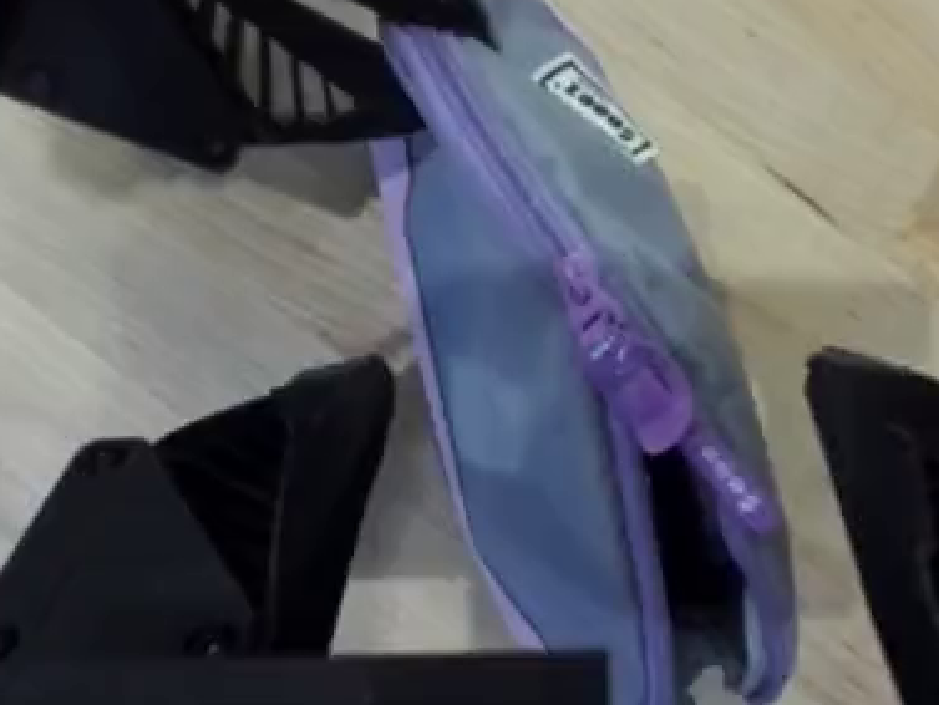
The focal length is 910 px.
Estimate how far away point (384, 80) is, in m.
0.22
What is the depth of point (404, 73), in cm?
21.8
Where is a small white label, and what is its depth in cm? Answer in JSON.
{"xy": [564, 75], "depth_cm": 24.3}
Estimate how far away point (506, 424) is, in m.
0.24
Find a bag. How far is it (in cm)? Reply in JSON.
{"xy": [596, 424], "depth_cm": 21.5}
